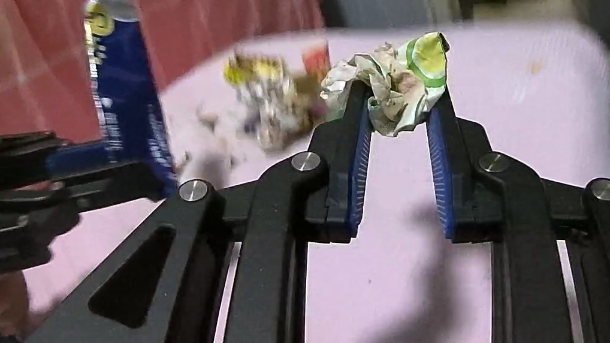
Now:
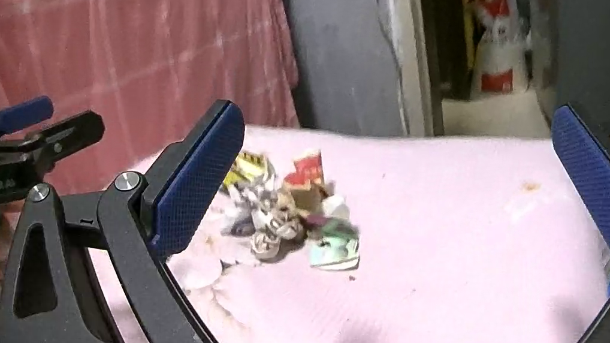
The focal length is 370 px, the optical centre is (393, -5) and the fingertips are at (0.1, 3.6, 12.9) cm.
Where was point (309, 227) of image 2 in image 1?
[314, 118]
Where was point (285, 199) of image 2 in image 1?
[290, 91]
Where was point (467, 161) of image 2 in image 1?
[472, 45]
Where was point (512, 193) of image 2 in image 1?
[516, 76]
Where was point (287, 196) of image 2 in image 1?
[291, 87]
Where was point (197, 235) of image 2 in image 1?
[213, 138]
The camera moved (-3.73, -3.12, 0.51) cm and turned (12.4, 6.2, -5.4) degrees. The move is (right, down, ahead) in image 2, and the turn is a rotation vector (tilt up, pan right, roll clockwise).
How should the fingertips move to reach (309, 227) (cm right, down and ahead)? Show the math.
Match in image 1: (314, 118)
Lens distortion: too large to triangulate
Depth ≈ 23.2 cm
Right of the camera ≈ -6.3 cm
Down from the camera ≈ 17.4 cm
From the fingertips = (right, down, depth) - fingertips = (-6.3, 17.4, 23.2) - (0.1, 3.6, 12.9) = (-6.4, 13.8, 10.3) cm
Between the fingers? no
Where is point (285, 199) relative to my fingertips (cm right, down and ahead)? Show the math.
Match in image 1: (290, 91)
Lens distortion: too large to triangulate
Depth ≈ 24.0 cm
Right of the camera ≈ -8.1 cm
Down from the camera ≈ 15.4 cm
From the fingertips = (right, down, depth) - fingertips = (-8.1, 15.4, 24.0) - (0.1, 3.6, 12.9) = (-8.2, 11.8, 11.1) cm
Between the fingers? no
